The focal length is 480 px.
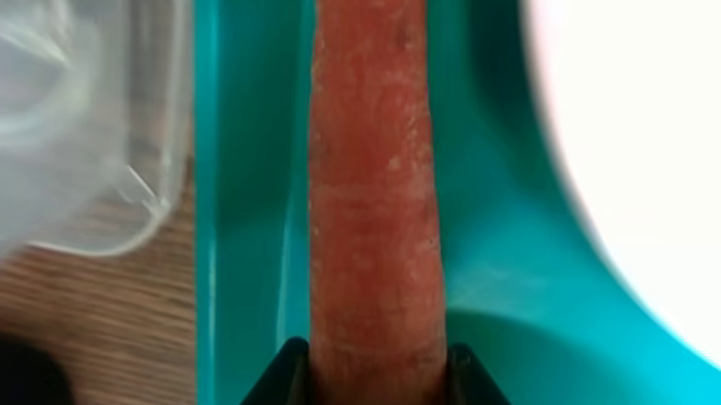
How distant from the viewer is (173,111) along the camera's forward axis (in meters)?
0.105

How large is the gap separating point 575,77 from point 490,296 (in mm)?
57

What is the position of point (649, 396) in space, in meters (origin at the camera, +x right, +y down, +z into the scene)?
(0.074, 0.050, 0.119)

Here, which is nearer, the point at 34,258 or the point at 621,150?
the point at 621,150

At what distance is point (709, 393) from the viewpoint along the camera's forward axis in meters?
0.116

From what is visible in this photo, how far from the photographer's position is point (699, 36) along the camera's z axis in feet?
0.270

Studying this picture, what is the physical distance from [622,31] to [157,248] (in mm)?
119

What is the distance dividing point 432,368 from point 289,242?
2.09 inches

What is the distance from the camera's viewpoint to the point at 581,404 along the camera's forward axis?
0.406 feet

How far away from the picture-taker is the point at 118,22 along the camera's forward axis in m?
0.101

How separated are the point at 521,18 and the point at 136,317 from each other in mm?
128

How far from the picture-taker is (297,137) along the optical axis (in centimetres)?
10.9

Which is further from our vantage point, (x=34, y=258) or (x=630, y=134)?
(x=34, y=258)

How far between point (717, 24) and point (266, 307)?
0.115 m

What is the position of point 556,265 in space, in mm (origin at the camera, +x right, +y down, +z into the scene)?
(46, 15, 110)

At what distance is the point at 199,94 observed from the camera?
0.319 ft

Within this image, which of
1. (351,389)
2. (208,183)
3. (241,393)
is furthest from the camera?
(241,393)

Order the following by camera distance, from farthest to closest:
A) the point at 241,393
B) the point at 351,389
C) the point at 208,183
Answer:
the point at 241,393
the point at 208,183
the point at 351,389

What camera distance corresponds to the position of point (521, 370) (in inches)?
4.84

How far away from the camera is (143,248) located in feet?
0.427

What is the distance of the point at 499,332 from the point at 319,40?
0.083 metres

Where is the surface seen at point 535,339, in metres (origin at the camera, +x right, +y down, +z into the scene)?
(0.044, 0.034, 0.119)

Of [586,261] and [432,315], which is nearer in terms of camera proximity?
[432,315]
